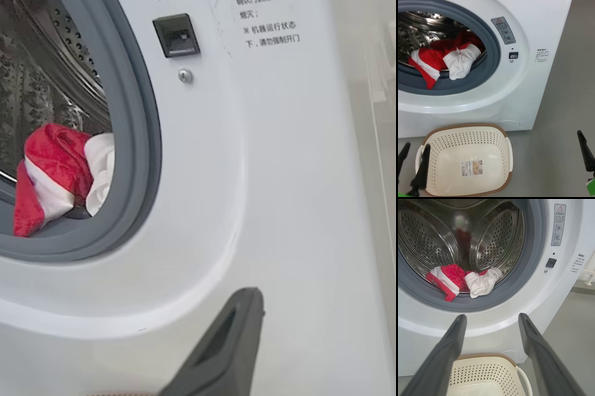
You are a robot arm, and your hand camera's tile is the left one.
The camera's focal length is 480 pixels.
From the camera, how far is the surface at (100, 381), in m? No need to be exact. 0.55 metres
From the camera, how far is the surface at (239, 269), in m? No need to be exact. 0.36 metres
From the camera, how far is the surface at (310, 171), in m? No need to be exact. 0.29 metres
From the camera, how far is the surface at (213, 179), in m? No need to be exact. 0.35 metres
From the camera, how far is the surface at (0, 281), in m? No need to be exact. 0.53 metres
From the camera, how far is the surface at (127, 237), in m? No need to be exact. 0.43 metres
